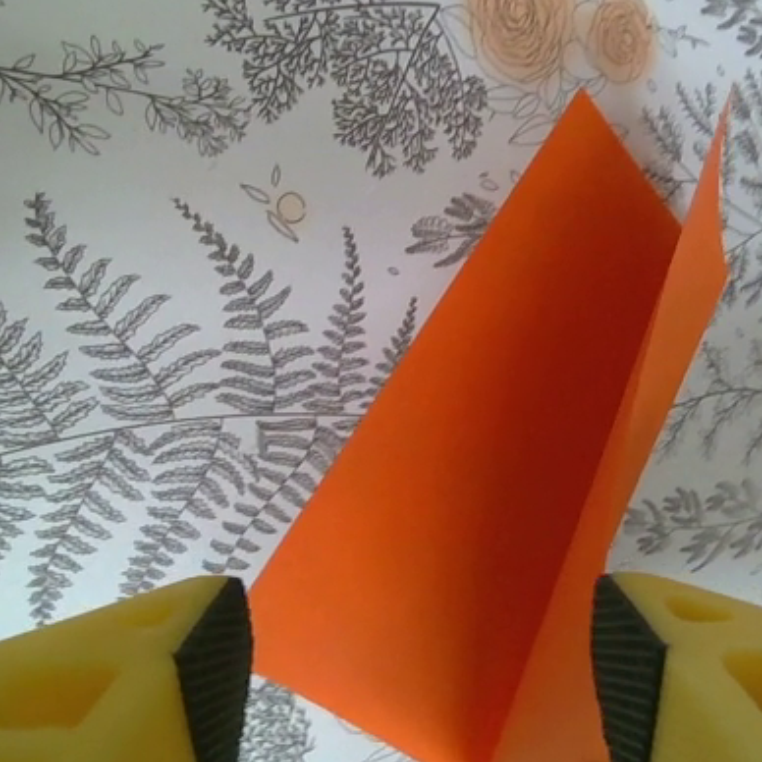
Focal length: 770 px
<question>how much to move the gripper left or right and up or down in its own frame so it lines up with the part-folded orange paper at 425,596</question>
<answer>right 0.3 cm, down 9.3 cm</answer>
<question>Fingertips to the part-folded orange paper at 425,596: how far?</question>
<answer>13.2 cm</answer>
